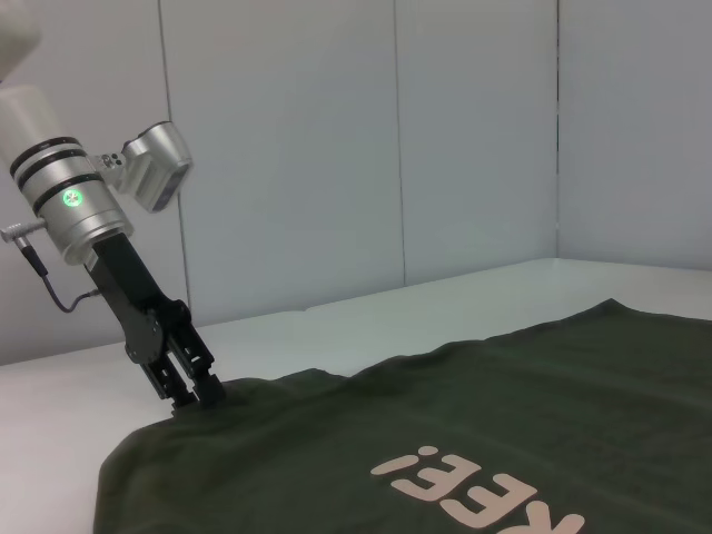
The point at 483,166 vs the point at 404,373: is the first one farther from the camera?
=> Yes
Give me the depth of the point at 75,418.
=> 58.2 centimetres
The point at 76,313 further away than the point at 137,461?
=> Yes
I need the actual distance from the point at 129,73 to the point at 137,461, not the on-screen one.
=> 56.7 centimetres
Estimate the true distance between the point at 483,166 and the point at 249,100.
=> 47.4 centimetres
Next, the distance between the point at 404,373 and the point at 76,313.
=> 44.8 centimetres
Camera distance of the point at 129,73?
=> 85.7 centimetres
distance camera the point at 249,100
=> 95.5 centimetres
